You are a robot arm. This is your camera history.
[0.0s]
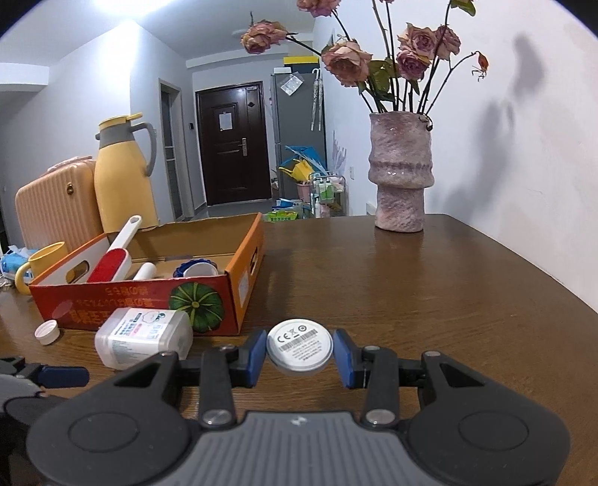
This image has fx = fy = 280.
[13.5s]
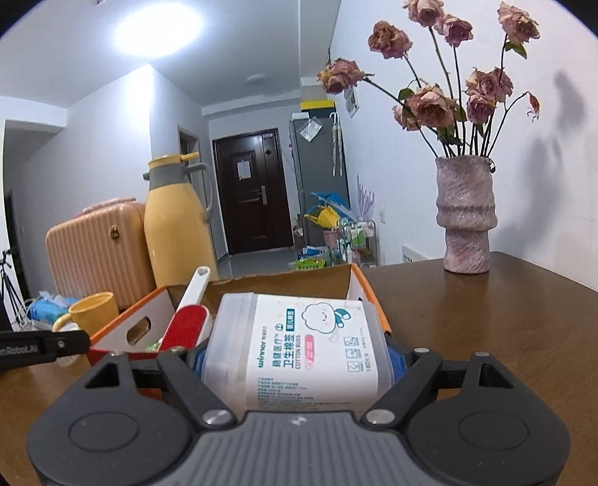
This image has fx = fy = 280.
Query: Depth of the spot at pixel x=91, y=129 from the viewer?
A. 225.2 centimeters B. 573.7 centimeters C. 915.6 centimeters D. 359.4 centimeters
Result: A
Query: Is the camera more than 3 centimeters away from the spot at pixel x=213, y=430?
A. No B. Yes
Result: B
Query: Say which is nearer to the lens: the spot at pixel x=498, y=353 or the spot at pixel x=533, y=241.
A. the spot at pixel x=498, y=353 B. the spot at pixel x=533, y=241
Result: A
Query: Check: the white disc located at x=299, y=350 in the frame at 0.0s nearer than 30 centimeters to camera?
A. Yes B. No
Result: A
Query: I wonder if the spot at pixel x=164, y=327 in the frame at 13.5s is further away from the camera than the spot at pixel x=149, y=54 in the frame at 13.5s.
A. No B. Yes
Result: A
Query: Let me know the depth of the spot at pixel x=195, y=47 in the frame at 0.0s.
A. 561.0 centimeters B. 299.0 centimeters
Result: B
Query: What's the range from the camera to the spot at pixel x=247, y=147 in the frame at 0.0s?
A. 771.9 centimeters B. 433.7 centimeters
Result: B
